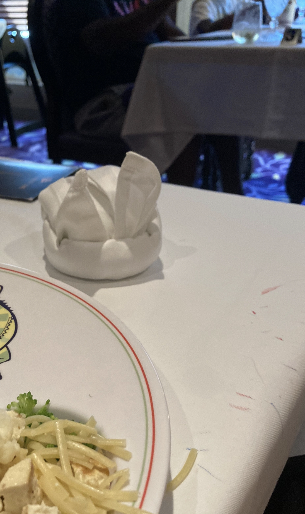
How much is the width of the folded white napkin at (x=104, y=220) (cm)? 11.8 cm
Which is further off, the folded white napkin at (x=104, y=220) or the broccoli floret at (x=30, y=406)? The folded white napkin
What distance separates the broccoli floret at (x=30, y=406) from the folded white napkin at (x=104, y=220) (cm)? 23.8 cm
